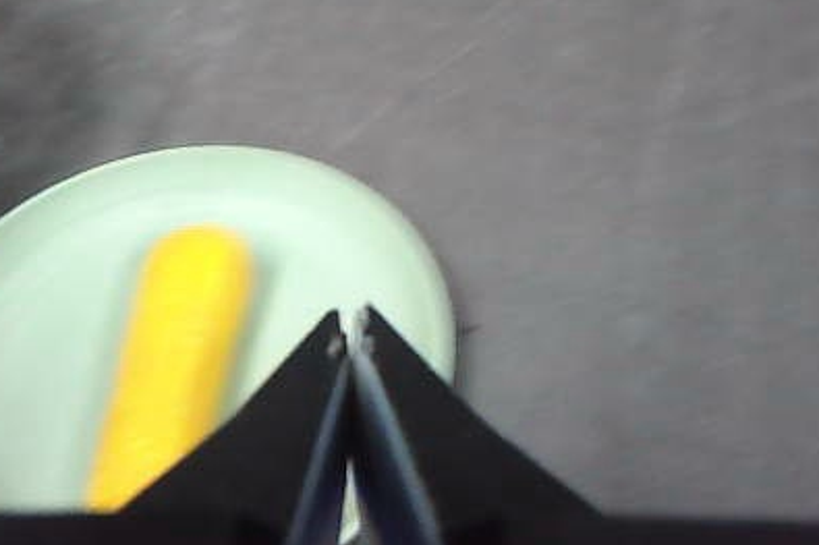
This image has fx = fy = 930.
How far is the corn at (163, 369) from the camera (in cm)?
32.4
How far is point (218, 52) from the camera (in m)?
0.506
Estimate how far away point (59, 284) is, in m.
0.386
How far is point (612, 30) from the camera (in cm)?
51.3
